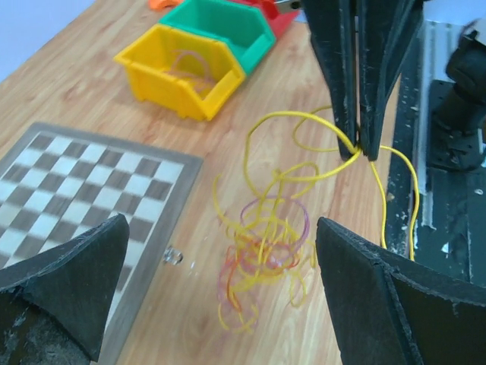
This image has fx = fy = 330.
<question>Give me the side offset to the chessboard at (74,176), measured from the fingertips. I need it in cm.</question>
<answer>left: 20.7</answer>
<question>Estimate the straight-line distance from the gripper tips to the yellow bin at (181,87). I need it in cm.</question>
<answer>37.5</answer>
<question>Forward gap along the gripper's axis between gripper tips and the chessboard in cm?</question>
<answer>21.4</answer>
